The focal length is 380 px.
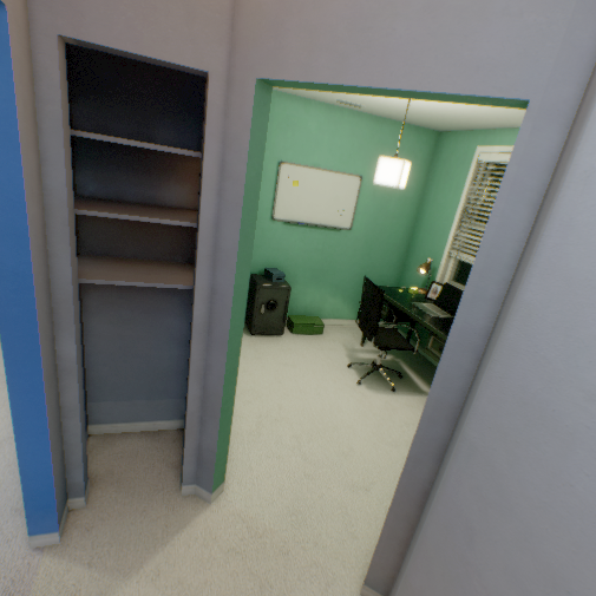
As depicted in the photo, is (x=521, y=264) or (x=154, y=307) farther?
(x=154, y=307)

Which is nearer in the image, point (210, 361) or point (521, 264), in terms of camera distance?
point (521, 264)

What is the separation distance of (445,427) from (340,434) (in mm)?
1611

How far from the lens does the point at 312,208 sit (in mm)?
4403

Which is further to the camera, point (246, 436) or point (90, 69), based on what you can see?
point (246, 436)

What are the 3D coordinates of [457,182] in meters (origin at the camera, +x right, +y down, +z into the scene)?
(1.75, -1.25, 4.25)

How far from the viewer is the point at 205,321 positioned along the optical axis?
1783 mm

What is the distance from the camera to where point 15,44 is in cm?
115

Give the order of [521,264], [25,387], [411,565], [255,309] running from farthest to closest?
[255,309]
[25,387]
[411,565]
[521,264]

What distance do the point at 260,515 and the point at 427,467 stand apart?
1108 mm

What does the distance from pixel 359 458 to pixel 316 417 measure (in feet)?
1.69

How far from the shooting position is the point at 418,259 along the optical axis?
15.7ft

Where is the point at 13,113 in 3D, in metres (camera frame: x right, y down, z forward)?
(-0.85, -0.54, 1.17)

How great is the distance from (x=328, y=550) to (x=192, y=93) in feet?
8.10

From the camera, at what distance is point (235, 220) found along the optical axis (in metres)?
1.60

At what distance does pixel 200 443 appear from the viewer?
6.57 feet

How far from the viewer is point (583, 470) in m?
0.73

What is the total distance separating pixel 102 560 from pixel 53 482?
452 mm

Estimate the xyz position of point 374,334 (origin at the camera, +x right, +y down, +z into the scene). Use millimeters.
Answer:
(692, 342, 3398)

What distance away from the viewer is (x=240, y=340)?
1.86m

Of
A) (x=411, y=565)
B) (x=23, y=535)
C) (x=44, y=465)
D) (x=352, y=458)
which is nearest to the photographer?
(x=411, y=565)

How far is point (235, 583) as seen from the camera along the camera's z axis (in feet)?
5.52

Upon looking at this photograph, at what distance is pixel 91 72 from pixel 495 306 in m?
2.02
